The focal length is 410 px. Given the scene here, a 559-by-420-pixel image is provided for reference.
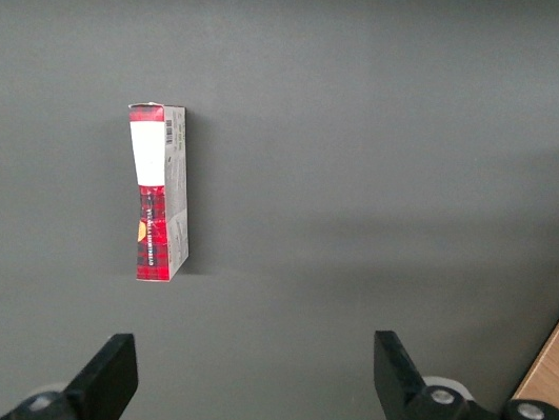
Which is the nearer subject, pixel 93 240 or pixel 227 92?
pixel 227 92

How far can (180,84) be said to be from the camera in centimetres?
51.5

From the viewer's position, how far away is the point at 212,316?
0.593m

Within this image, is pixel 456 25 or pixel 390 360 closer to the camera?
pixel 390 360

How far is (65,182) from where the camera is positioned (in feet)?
1.785

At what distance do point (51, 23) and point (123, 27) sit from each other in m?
0.090

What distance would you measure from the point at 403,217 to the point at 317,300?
0.169 metres

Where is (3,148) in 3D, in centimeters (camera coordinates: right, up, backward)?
(-36.2, 8.0, -53.3)

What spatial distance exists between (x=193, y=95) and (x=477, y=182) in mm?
392

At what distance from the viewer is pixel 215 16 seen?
49.7 centimetres

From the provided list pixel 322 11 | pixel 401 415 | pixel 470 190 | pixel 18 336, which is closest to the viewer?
pixel 401 415

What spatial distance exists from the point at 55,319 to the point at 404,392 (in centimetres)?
61.6

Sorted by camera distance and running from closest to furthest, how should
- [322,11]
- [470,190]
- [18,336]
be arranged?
[322,11] → [470,190] → [18,336]

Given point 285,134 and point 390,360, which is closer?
point 390,360

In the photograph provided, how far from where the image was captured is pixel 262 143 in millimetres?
534

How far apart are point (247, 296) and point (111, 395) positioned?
470 mm

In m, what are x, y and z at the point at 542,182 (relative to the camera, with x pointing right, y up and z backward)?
(0.355, 0.037, -0.545)

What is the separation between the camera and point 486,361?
2.003 ft

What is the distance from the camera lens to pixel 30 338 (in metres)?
0.600

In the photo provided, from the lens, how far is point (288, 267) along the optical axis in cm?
57.5

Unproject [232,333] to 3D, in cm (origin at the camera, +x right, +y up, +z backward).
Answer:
(-6.9, -18.0, -59.8)

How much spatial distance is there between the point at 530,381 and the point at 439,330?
154 mm

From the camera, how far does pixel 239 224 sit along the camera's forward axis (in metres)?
0.560
